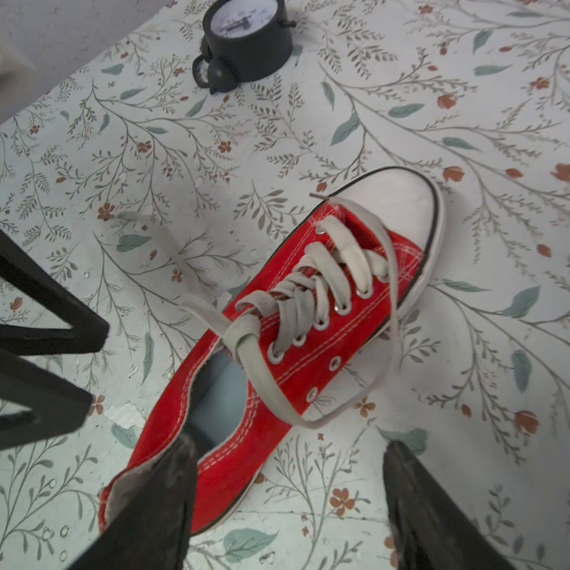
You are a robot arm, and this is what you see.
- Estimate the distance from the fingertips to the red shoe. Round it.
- Approx. 0.13 m.
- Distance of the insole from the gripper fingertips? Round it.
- Approx. 0.07 m.
